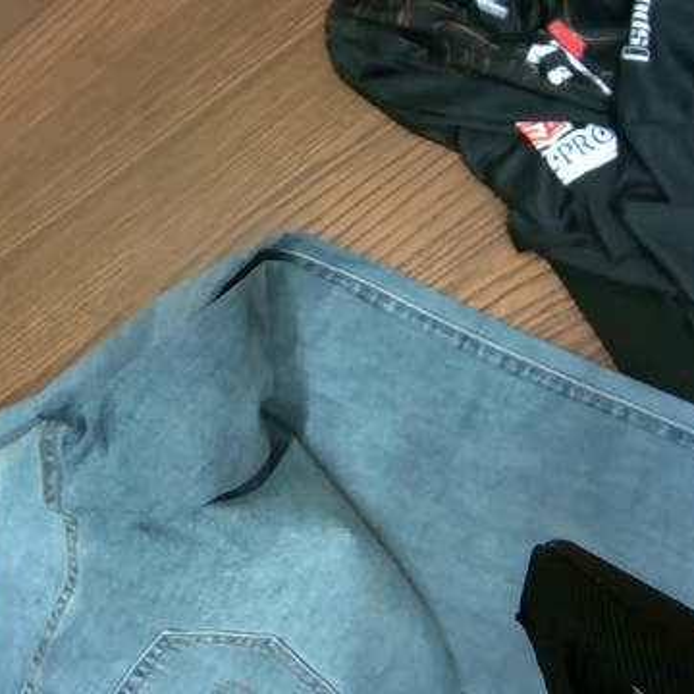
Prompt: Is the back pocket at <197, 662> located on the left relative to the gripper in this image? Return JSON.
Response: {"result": true}

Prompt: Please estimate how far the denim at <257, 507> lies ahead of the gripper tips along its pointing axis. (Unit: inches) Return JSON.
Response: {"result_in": 9.1}

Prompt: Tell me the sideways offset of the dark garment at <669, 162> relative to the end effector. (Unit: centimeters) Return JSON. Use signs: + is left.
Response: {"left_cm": -22.1}

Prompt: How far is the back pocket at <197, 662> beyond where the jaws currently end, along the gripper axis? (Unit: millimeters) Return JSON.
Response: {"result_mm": 186}

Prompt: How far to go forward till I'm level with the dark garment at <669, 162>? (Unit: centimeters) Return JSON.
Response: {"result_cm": 27.3}

